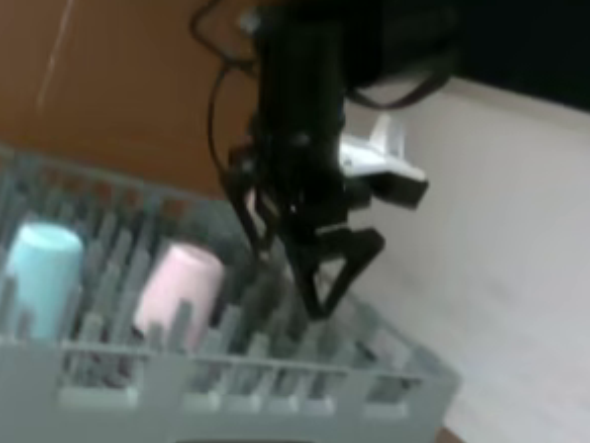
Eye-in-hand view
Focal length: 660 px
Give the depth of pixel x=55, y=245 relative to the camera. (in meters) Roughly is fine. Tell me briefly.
The distance from the camera to pixel x=55, y=245 is 0.53 m.
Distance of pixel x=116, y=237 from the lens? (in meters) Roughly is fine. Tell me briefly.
Pixel x=116, y=237 appears at a camera distance of 0.83 m.
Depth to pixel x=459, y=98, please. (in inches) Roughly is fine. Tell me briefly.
Along the camera's viewing axis, pixel x=459, y=98 is 34 in out.
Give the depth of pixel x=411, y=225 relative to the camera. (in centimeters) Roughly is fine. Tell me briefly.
From where the picture was taken, pixel x=411, y=225 is about 89 cm away.
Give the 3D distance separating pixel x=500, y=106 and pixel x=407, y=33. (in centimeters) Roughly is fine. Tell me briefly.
The distance from pixel x=500, y=106 to pixel x=407, y=33 is 42 cm.
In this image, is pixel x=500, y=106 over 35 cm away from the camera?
Yes
